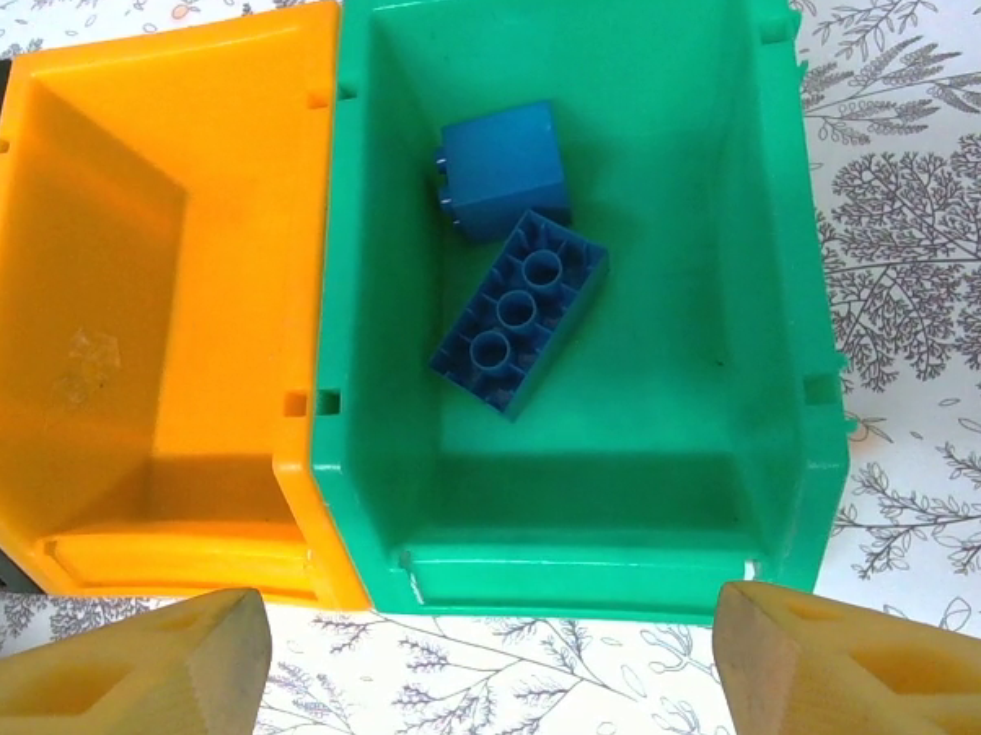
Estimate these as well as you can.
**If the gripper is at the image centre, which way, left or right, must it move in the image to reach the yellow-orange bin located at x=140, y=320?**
left

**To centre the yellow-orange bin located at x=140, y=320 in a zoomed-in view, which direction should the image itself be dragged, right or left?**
right

